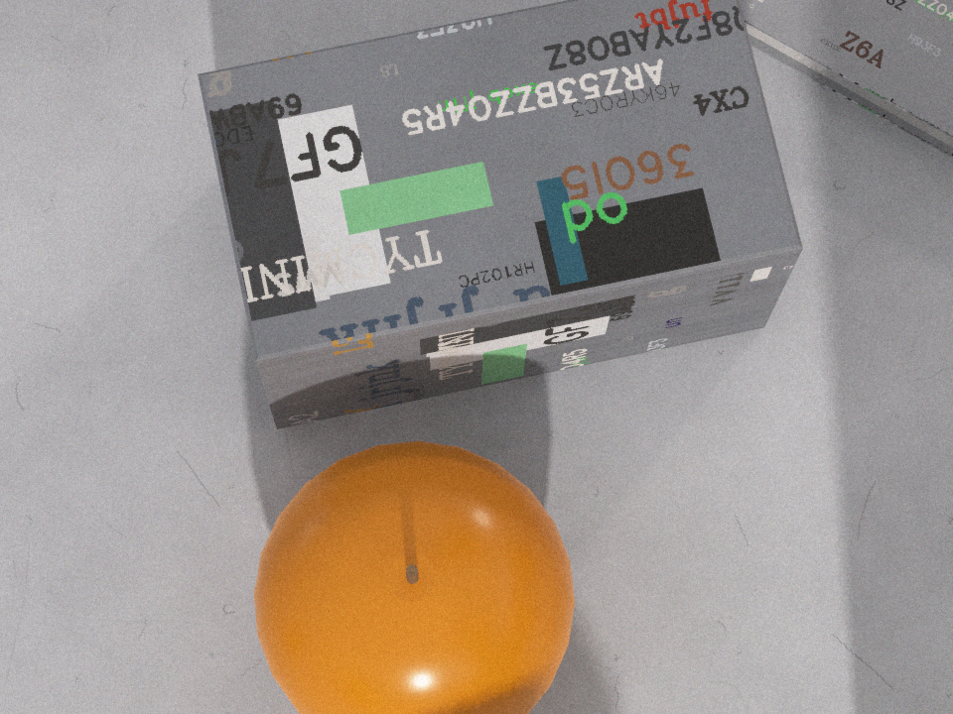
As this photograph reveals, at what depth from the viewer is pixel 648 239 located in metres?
0.540

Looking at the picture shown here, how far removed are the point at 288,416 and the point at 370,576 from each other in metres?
0.073

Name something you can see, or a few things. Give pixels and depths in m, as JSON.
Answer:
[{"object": "box", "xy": [498, 199], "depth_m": 0.542}]

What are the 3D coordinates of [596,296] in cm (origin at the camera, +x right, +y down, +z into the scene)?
(2.6, -1.3, 54.2)

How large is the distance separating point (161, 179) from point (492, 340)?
10.5 centimetres

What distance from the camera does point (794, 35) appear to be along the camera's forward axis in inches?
24.13

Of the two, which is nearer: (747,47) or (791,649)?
(747,47)

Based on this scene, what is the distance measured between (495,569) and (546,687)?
0.114 ft

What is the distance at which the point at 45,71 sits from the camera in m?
0.622

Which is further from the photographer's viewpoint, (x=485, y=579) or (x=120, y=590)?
(x=120, y=590)

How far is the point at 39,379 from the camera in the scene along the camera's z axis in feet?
1.979

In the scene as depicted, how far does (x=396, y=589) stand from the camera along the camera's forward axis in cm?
52.7

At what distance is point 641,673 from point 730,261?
0.107m

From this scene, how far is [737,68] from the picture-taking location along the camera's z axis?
0.550 meters

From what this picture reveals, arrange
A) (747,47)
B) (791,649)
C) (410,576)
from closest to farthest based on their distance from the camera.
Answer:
(410,576) < (747,47) < (791,649)

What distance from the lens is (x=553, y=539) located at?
54.8 centimetres

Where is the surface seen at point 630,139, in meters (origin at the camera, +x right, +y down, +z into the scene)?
(0.033, -0.047, 0.546)

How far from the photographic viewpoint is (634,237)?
21.27 inches
